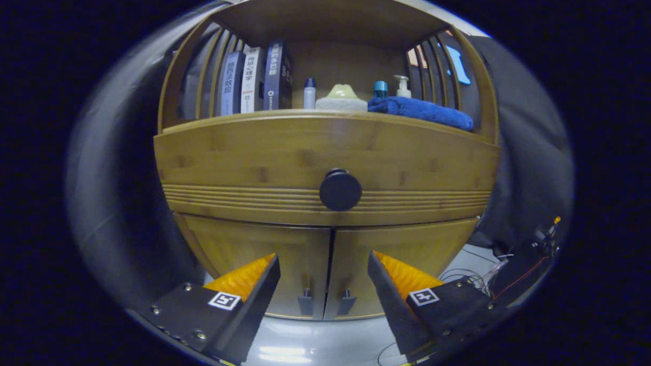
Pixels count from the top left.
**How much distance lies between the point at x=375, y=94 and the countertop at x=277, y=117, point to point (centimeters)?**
35.3

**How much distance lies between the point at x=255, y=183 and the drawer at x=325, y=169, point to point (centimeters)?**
7.9

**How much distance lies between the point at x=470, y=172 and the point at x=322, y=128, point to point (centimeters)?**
21.0

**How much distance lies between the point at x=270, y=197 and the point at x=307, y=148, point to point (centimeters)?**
7.3

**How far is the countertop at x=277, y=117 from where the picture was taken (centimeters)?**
15.4

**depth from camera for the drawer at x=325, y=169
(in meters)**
0.175

